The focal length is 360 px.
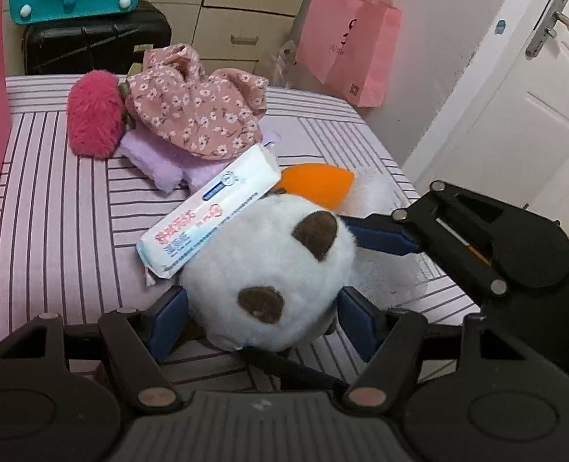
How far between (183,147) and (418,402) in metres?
0.171

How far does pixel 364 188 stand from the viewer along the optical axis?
217mm

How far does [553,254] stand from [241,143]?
17.9cm

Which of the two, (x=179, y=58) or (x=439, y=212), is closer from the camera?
(x=439, y=212)

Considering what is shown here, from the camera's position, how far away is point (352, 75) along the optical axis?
0.799m

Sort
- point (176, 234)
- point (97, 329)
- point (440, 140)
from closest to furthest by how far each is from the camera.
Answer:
point (97, 329) → point (176, 234) → point (440, 140)

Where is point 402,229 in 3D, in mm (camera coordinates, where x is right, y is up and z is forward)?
(58, 0, 170)

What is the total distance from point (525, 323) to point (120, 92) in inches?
9.94

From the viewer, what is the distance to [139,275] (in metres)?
0.182

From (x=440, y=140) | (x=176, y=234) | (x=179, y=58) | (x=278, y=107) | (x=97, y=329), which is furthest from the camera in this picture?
(x=440, y=140)

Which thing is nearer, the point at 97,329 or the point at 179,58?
the point at 97,329

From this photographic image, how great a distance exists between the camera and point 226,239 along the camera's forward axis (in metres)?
0.148

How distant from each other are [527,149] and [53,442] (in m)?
1.264

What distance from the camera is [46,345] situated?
72 mm

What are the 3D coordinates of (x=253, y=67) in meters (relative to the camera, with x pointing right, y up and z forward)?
(-0.104, 0.568, 1.158)

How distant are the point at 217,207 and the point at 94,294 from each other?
0.263 feet

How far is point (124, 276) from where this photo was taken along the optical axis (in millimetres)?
178

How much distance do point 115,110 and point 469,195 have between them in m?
0.212

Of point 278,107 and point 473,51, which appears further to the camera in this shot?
point 473,51

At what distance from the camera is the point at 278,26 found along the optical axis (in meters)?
1.056

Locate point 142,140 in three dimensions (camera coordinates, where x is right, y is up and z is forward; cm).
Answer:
(-8.6, 5.5, 20.1)

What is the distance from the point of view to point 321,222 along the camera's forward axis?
5.81 inches

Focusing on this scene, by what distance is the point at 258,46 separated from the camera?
1092 mm
